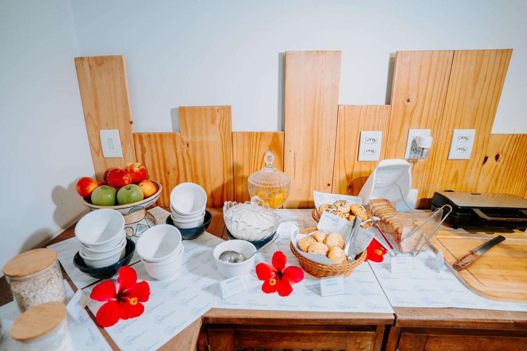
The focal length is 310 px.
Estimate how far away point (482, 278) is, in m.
0.855
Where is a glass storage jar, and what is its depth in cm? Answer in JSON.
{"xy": [43, 329], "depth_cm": 56.2}
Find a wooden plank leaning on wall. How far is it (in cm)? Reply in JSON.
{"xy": [310, 123], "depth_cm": 116.5}
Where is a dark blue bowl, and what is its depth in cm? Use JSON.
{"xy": [108, 268], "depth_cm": 79.8}
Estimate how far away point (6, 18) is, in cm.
86.3
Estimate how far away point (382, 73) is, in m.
1.139
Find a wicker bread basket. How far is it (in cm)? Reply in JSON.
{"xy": [325, 268], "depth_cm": 79.8}
